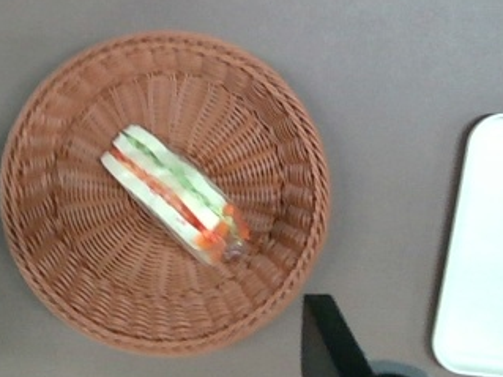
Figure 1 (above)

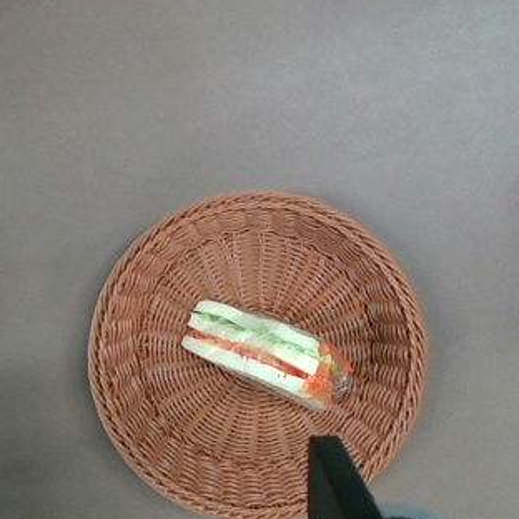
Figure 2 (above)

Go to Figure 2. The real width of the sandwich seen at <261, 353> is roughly 52mm.
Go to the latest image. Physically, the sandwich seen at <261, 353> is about 154mm in length.
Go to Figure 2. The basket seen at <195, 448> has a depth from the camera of 604mm.
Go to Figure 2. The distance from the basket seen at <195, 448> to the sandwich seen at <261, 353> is 147mm.
